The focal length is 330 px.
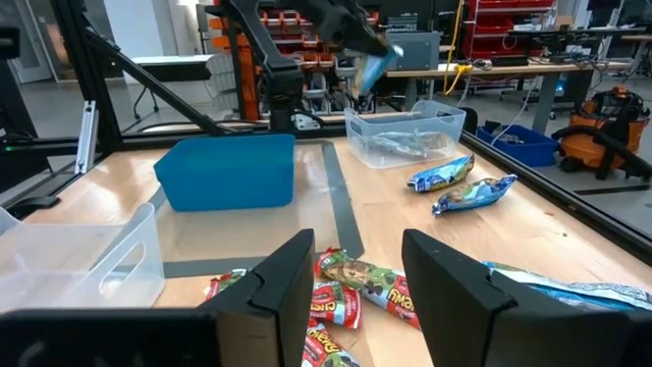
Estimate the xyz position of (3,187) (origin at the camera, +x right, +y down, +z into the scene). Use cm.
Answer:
(-235.8, 1.1, 239.1)

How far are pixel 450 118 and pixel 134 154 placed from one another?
62.6 cm

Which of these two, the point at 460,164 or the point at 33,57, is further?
the point at 33,57

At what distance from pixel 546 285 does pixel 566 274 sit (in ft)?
0.19

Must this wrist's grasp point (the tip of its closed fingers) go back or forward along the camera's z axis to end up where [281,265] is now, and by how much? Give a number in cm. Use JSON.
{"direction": "back", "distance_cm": 3.2}

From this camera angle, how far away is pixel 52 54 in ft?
13.34

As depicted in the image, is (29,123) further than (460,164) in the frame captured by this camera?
Yes

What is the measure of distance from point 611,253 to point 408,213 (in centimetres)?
21.7

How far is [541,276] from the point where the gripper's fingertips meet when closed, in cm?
26.5

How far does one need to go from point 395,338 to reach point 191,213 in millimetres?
319

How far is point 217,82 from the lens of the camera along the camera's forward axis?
266.4cm

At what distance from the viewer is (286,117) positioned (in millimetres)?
714

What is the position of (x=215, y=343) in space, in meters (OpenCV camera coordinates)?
(-0.012, 0.017, 0.036)

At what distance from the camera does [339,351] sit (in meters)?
0.23

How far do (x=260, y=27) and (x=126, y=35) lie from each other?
436.6 cm

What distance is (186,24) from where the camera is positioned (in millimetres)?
4558

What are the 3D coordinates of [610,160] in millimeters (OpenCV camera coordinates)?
(2011, -178, 2331)

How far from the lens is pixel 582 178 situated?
245.0 centimetres

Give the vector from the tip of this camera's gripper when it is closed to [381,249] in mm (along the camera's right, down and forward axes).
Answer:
(50, 53, 261)

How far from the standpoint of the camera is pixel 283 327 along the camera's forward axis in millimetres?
63

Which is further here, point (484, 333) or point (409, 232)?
point (409, 232)

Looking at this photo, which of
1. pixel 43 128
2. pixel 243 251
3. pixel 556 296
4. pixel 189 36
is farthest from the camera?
pixel 189 36

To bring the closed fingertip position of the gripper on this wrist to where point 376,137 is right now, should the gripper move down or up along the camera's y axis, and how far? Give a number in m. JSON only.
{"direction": "up", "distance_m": 0.101}

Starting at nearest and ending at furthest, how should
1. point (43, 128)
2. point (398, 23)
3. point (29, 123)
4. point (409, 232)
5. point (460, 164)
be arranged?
point (409, 232), point (460, 164), point (29, 123), point (43, 128), point (398, 23)

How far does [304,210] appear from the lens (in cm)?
45.1

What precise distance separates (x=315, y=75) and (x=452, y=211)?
210.3 centimetres

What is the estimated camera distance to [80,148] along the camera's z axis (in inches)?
24.08
